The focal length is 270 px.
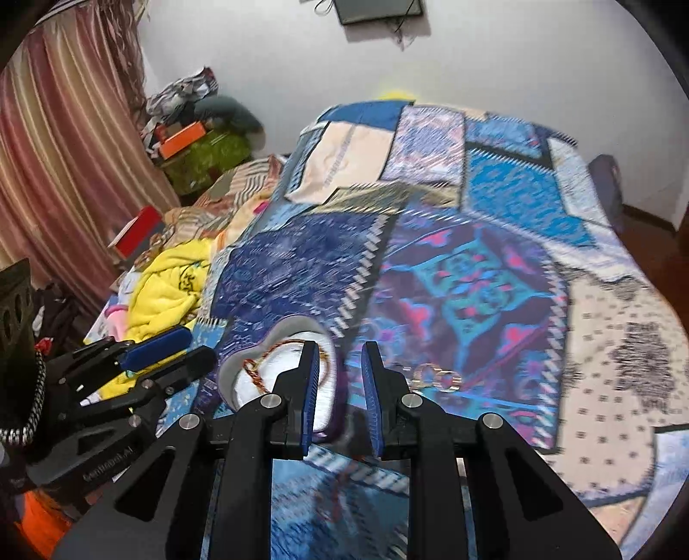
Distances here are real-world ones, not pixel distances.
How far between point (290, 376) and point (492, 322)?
0.18 m

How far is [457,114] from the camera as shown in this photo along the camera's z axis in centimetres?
53.1

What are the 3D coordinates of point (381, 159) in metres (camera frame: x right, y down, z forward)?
(0.100, -0.275, 0.531)

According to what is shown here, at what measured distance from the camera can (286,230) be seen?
1.081 feet

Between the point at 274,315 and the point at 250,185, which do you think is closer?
the point at 274,315

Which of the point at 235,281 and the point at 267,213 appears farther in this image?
the point at 267,213

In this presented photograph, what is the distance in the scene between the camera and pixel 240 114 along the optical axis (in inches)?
49.59

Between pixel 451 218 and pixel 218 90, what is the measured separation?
5.904ft

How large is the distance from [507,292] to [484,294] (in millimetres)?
24

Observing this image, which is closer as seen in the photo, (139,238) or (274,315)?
(274,315)

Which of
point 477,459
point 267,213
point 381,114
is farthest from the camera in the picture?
point 381,114

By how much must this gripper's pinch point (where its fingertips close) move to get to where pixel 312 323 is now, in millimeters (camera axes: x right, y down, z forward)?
(-20, -6, 83)

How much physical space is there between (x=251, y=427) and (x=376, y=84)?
1458 mm

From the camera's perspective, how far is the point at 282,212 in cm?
41.9

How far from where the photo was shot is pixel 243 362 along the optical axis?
20.1cm

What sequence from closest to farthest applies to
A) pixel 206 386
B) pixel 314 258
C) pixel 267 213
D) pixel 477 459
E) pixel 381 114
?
1. pixel 477 459
2. pixel 206 386
3. pixel 314 258
4. pixel 267 213
5. pixel 381 114

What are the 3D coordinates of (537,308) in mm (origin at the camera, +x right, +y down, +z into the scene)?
(179, 21, 187)

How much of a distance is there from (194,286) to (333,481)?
0.43 metres

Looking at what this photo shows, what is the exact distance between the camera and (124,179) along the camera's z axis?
47.54 inches

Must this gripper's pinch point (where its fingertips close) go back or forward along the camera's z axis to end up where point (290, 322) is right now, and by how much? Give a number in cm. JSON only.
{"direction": "forward", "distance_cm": 8.7}

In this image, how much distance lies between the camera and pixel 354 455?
0.542 feet

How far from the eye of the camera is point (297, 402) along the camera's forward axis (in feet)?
0.26

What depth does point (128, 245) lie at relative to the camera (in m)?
0.89

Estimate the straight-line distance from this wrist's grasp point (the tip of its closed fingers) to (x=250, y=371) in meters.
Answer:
0.10

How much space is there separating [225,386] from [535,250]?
0.34 metres

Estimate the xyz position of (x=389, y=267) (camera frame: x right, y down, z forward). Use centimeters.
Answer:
(5.2, -1.7, 25.5)

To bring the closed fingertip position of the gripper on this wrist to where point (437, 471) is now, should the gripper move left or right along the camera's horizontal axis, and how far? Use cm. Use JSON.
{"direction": "right", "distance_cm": 2.3}
